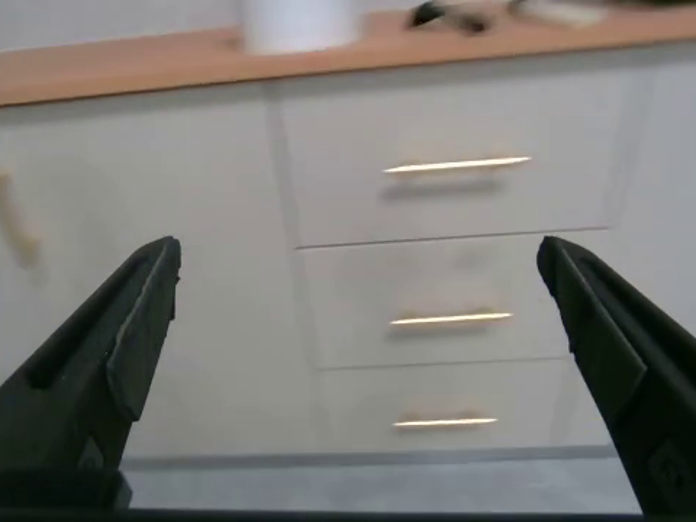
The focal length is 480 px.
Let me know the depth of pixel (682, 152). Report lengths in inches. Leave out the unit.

22.5

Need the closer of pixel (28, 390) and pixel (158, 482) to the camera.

pixel (28, 390)

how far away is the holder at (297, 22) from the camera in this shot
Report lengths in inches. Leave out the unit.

19.5

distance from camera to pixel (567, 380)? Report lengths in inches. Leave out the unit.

31.2

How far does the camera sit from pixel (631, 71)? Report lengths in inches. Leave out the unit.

20.3

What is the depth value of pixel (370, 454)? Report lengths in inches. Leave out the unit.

38.0

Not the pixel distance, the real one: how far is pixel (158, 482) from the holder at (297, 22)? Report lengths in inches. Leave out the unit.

35.2

